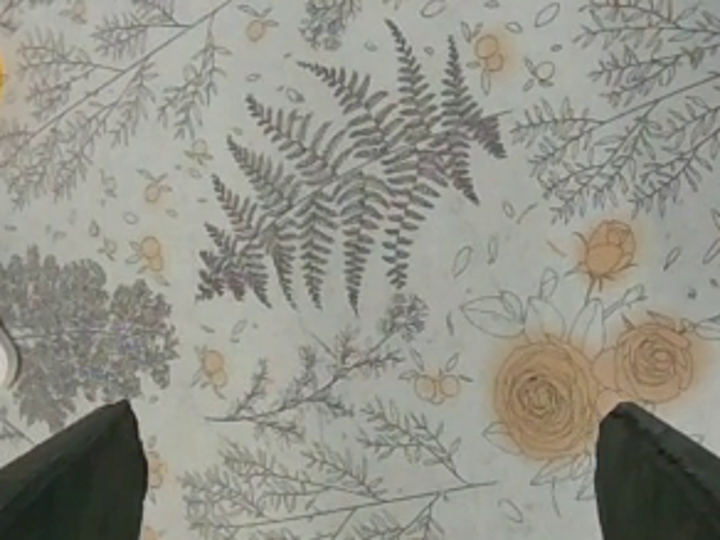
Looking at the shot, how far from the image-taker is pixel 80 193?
49.9cm

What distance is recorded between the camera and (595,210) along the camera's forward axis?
0.357 m

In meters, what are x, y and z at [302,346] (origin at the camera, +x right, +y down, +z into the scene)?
(-0.023, 0.031, 0.430)

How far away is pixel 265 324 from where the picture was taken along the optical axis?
44.0cm

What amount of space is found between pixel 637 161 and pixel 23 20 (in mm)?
314

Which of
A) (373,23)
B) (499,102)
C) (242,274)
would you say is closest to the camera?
(499,102)

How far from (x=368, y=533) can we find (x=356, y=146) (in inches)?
5.93

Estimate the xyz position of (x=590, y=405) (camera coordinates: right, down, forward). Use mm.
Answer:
(78, 46, 361)

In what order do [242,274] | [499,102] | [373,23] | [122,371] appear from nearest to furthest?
1. [499,102]
2. [373,23]
3. [242,274]
4. [122,371]

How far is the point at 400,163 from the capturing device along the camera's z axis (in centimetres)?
39.9

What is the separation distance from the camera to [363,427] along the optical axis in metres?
0.415

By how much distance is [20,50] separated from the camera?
20.40 inches

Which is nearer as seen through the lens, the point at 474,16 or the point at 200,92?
the point at 474,16

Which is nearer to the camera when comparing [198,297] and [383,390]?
[383,390]

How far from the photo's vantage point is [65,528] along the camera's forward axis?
0.111 m

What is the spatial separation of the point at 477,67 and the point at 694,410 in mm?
140

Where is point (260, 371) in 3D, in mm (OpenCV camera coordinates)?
(-41, 42, 443)

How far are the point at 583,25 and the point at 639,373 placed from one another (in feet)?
0.384

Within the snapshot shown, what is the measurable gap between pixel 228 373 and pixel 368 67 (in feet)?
0.465

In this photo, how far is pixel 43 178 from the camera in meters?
0.513

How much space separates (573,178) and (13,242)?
29.6 cm

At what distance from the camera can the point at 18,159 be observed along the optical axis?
0.524 meters

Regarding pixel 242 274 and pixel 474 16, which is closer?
pixel 474 16
